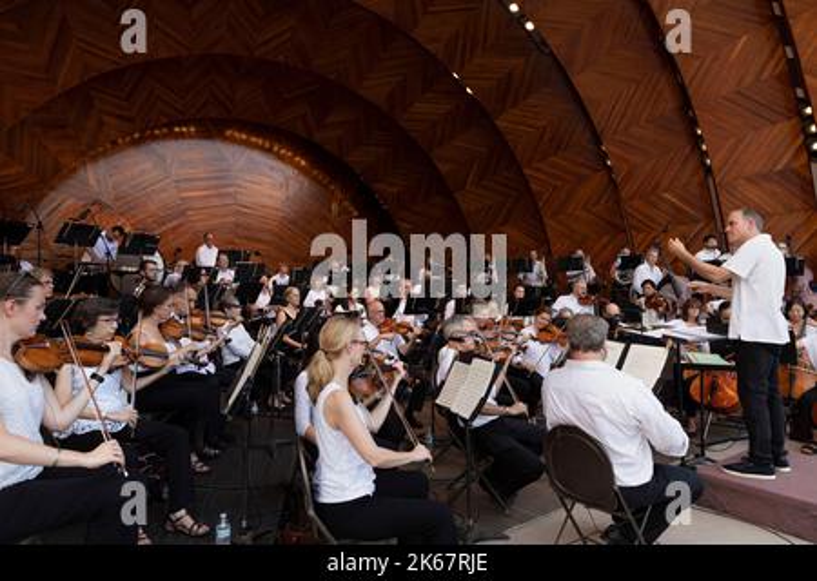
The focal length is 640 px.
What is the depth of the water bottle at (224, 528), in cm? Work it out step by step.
Edge pixels: (223, 512), (223, 544)
True size ~ 18.6 cm
Apparent size = 544 - 512 = 32 px
Depth = focal length * true size / apparent size = 640 * 18.6 / 32 = 372.0 cm
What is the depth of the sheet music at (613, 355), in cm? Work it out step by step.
Edge pixels: (614, 341), (614, 367)
True size ~ 18.1 cm
Apparent size = 367 - 341 = 26 px
Depth = focal length * true size / apparent size = 640 * 18.1 / 26 = 445.5 cm
